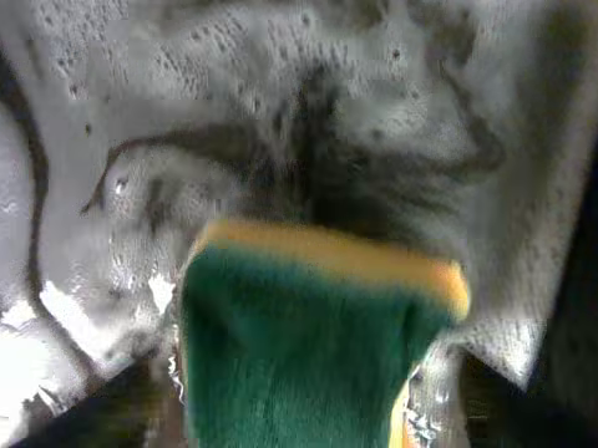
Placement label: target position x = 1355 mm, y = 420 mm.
**Question:** Along the viewing direction, how far away is the green-and-yellow sponge at x=308, y=336?
**Answer:** That's 8.0 centimeters.

**Question:** Give me the range from the camera to pixel x=140, y=44.
**Answer:** It's 9.8 centimeters away.

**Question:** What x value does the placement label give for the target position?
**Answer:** The label gives an x value of 1355 mm.

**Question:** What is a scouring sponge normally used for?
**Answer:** Scrubbing and cleaning surfaces or dishes.

**Question:** What's the distance from my viewpoint to pixel x=241, y=18?
**Answer:** Somewhere near 9.7 centimeters.

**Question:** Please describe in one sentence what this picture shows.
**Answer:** A close view shows a green object with a yellow-orange edge, resembling a scouring sponge, against a shiny grey surface with wet-looking spots and dark streaks.

**Question:** I'm trying to tell which is farther from the camera, pixel x=0, y=110 or pixel x=241, y=372.
**Answer:** Farther: pixel x=0, y=110

